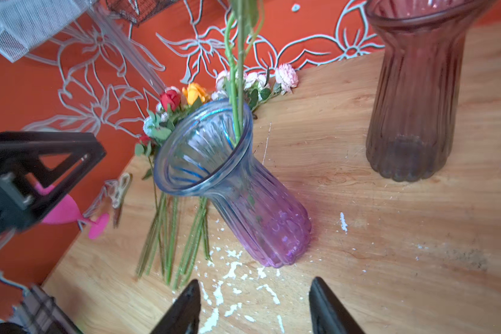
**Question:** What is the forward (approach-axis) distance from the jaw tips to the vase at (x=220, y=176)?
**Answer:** 0.067 m

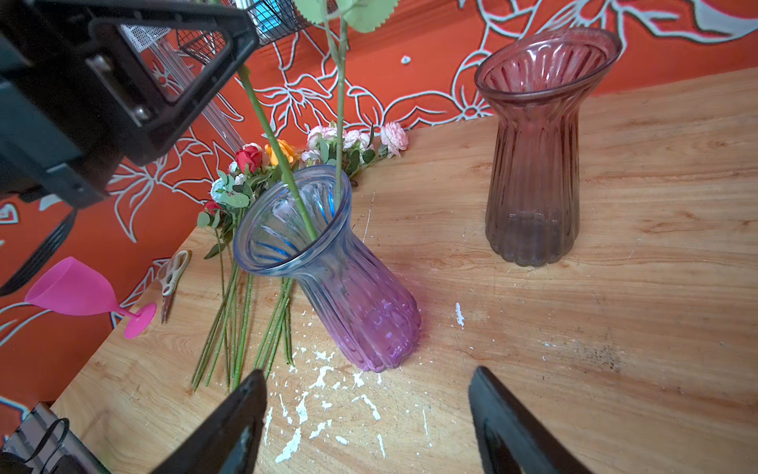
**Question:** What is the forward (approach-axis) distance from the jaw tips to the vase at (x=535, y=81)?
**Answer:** 0.222 m

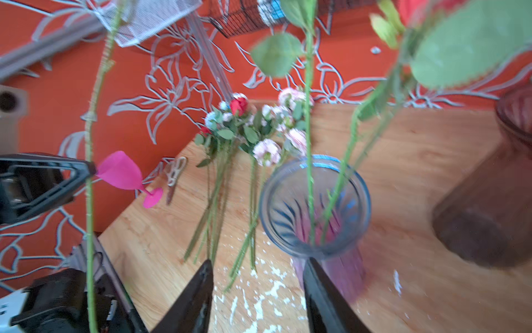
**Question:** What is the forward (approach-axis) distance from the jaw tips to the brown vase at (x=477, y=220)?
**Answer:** 0.117 m

